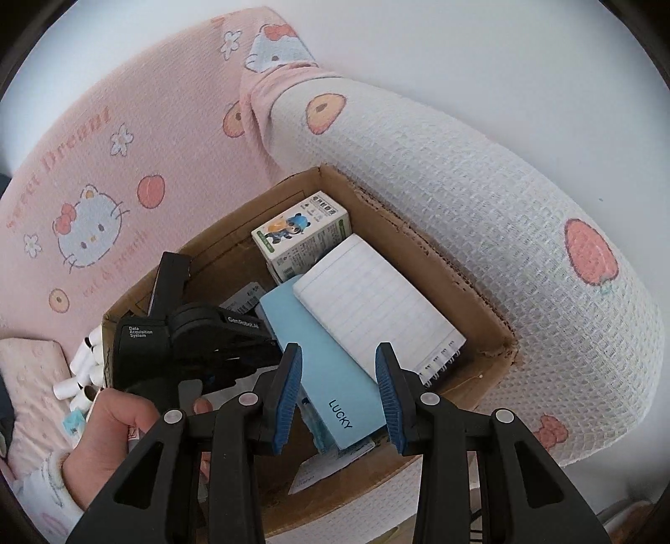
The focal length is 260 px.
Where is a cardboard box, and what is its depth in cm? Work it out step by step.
Location: (298, 237)
Opposite edges: (266, 258), (346, 211)
Size in pixels = √((346 − 266)² + (258 − 211)²) = 93 px
True size ≈ 8.4 cm
Depth = focal length × true size ÷ size in pixels = 260 × 8.4 ÷ 93 = 23.5 cm
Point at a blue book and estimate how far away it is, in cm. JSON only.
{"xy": [340, 391], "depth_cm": 18.1}
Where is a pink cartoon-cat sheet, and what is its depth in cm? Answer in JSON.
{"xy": [159, 152], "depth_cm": 37.8}
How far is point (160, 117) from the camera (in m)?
0.33
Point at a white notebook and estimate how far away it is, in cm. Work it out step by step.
Location: (354, 293)
Opposite edges: (345, 350), (411, 284)
Size in pixels = √((411 − 345)² + (350 − 284)²) = 93 px
True size ≈ 7.1 cm
Depth = focal length × true size ÷ size in pixels = 260 × 7.1 ÷ 93 = 19.8 cm
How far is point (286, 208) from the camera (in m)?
0.25
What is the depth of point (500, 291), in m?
0.14
